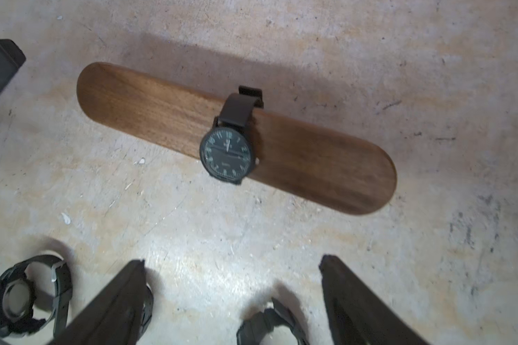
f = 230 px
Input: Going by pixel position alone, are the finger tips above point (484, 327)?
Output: Yes.
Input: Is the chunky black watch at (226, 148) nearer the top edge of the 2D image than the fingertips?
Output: Yes.
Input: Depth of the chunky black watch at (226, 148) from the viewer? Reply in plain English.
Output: From where the picture was taken, the chunky black watch at (226, 148) is about 0.164m away.
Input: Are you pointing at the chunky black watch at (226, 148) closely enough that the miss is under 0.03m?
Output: yes
